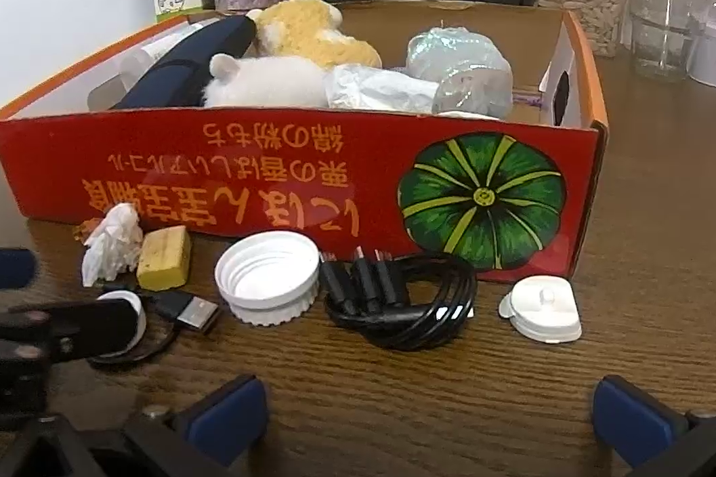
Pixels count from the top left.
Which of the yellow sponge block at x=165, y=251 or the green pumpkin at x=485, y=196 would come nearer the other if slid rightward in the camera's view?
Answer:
The yellow sponge block.
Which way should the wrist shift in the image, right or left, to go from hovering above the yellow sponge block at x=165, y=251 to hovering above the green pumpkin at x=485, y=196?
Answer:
Right.
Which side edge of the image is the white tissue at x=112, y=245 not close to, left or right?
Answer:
Right.
